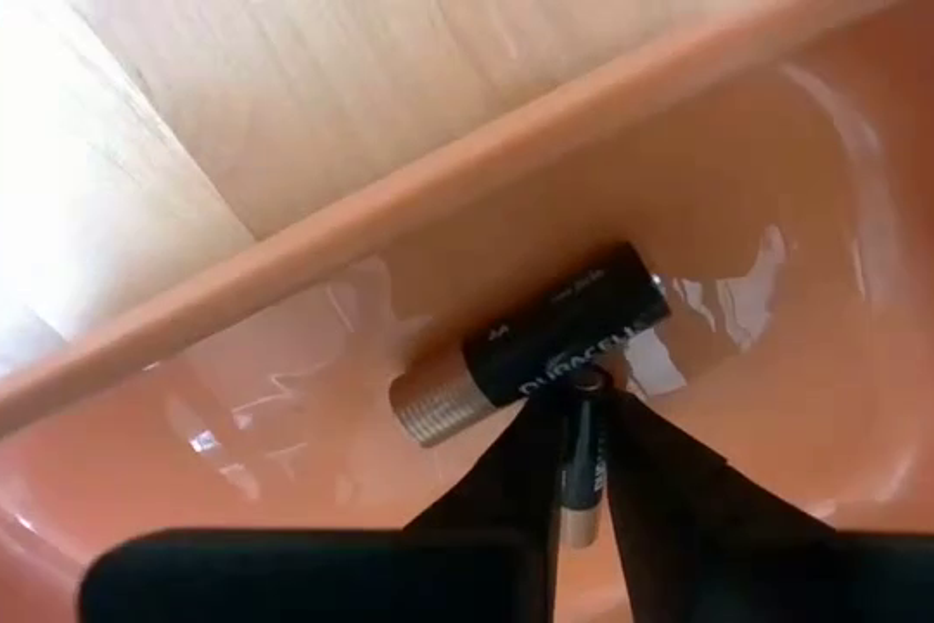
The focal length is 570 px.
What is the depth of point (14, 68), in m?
0.081
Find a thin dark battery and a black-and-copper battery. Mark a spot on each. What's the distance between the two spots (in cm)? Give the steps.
Thin dark battery: pixel (578, 466), depth: about 10.4 cm
Black-and-copper battery: pixel (538, 353), depth: about 9.2 cm
Difference across the image: about 2.3 cm
Depth difference = 10.4 - 9.2 = 1.2 cm
Distance = sqrt(difference across the image^2 + depth difference^2) = sqrt(2.3^2 + 1.2^2) = 2.6 cm
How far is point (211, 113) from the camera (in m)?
0.084
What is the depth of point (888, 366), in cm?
10.9
